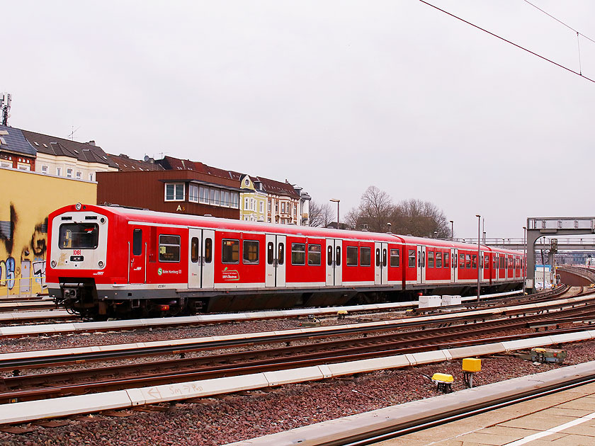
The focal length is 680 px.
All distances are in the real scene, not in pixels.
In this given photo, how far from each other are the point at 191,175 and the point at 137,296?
117 ft

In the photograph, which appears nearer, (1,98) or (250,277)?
(250,277)

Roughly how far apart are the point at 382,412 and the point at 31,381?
5140mm

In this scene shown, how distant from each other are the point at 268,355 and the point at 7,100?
3285cm

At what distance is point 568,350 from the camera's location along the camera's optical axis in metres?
17.2

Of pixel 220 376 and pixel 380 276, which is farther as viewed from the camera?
pixel 380 276

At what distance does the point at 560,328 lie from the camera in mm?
22239

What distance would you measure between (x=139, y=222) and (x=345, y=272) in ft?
36.6

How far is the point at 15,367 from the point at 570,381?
9406 millimetres

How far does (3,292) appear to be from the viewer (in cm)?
3307

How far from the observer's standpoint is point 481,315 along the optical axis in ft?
81.3

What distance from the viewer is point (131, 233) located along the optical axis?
62.5 ft

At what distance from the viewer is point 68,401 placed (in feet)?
27.2

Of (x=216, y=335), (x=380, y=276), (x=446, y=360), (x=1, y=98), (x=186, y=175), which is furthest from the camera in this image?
(x=186, y=175)

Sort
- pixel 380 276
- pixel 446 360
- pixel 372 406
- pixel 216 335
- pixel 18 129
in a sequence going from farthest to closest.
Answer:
pixel 18 129 > pixel 380 276 > pixel 216 335 > pixel 446 360 > pixel 372 406

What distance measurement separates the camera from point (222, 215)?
2333 inches

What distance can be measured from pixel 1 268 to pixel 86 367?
931 inches

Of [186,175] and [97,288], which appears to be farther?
[186,175]

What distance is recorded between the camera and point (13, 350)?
48.2 ft

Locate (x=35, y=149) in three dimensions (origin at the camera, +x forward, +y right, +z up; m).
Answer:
(67.74, -25.94, 7.24)

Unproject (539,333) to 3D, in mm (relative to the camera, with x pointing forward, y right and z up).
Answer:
(18752, 6652, -3049)

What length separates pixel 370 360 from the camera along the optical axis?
12.5 metres

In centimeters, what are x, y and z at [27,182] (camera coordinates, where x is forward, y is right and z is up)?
(3484, -1370, 207)
